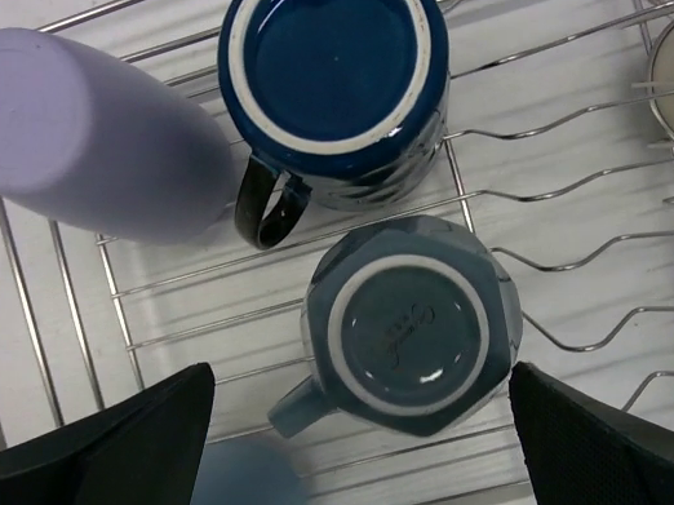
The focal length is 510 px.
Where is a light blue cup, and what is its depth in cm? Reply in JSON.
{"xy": [411, 317], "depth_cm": 15.0}
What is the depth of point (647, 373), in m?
0.28
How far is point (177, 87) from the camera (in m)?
0.29
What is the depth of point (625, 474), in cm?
8.5
